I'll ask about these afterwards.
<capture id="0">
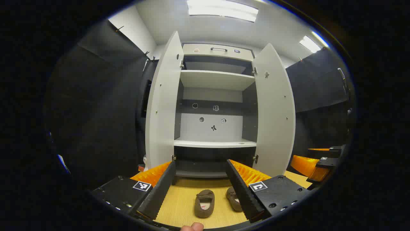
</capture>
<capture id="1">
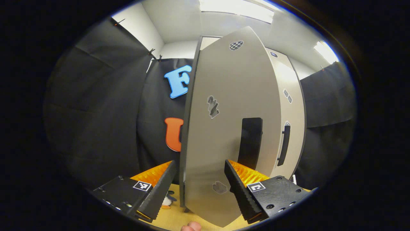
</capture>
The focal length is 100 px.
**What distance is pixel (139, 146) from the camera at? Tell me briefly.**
Depth: 62.5 centimetres.

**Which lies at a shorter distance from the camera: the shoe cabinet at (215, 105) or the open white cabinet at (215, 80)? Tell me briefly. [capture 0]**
The open white cabinet, it seems.

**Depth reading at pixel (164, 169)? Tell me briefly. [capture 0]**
11.3 centimetres or so.

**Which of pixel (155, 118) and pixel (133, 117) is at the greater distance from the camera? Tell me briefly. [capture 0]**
It would be pixel (133, 117).

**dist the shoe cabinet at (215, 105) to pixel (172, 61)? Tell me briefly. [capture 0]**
About 47.4 centimetres.

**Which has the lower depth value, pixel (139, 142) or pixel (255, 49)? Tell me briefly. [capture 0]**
Pixel (139, 142) is nearer the lens.

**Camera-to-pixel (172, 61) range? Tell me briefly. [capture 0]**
About 38.4 centimetres from the camera.

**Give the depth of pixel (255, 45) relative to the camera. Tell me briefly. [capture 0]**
Roughly 145.6 centimetres from the viewpoint.

